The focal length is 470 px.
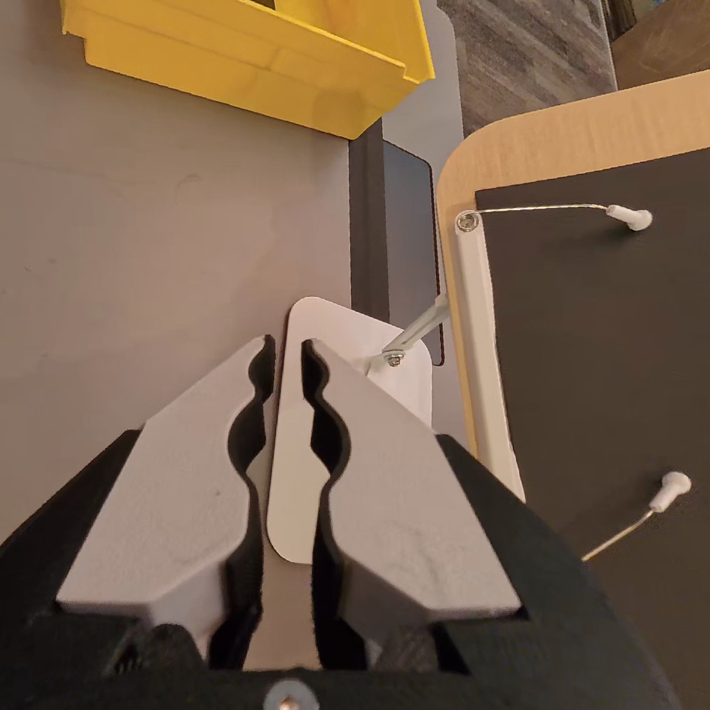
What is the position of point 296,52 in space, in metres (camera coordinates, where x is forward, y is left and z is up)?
(0.384, 0.052, 0.235)

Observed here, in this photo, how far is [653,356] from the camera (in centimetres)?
26.5

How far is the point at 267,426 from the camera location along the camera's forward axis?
0.364m

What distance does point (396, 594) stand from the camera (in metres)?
0.064

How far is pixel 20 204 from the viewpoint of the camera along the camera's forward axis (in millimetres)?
296

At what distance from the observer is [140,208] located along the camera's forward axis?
1.146 ft

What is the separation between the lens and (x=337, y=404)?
0.103 meters

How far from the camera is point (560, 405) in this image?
0.262 m

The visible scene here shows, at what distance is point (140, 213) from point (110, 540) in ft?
1.117

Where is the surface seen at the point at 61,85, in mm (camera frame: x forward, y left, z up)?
(339, 224, 202)

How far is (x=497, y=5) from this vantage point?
8.186 ft

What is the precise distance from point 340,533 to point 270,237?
379 millimetres

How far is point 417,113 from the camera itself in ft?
1.992

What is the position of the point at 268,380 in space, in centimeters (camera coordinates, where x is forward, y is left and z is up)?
(12.2, 2.4, -0.7)
